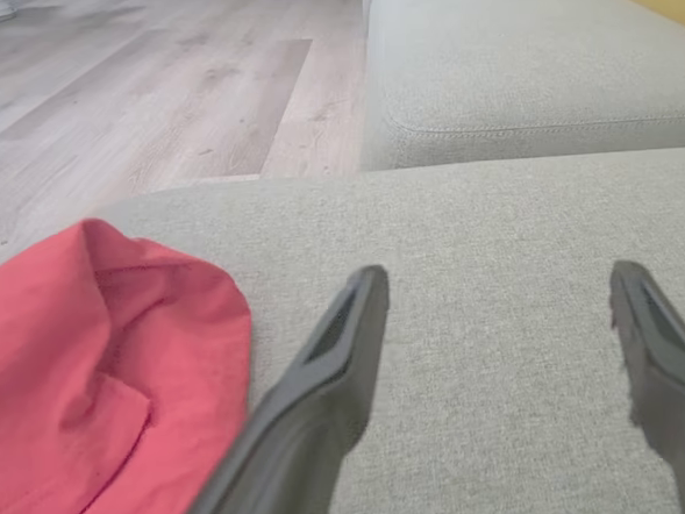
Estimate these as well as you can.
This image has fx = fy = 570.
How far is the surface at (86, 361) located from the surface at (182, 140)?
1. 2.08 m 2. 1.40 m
2. 1.40 m
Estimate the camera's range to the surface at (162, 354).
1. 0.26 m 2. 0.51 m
1. 0.26 m
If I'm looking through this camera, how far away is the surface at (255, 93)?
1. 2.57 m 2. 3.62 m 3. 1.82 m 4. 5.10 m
3. 1.82 m
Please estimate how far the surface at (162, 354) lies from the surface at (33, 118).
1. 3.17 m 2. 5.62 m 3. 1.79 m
3. 1.79 m
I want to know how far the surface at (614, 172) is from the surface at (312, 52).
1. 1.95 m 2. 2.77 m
1. 1.95 m
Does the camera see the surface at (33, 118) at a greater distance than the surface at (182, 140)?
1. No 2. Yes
2. Yes
